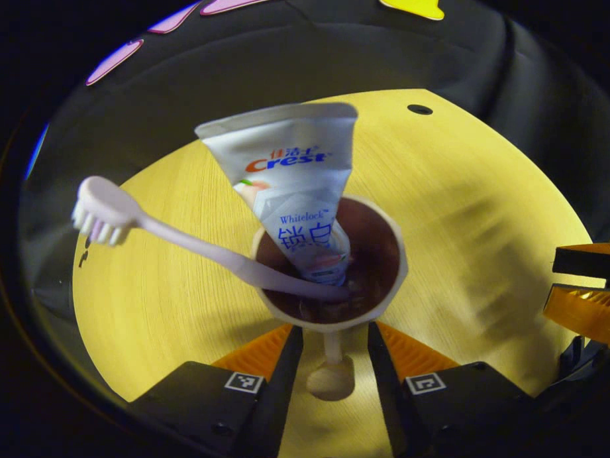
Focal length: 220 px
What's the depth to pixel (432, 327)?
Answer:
140 mm
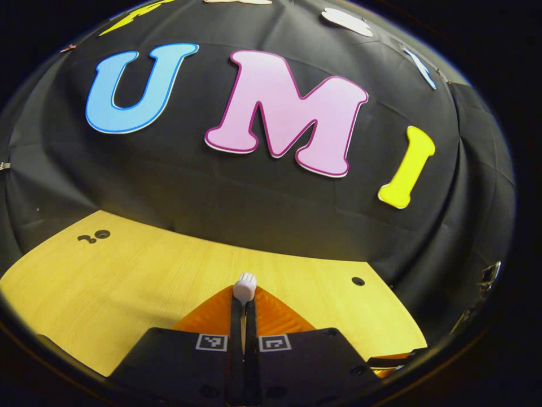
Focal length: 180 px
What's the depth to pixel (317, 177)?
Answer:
442 mm
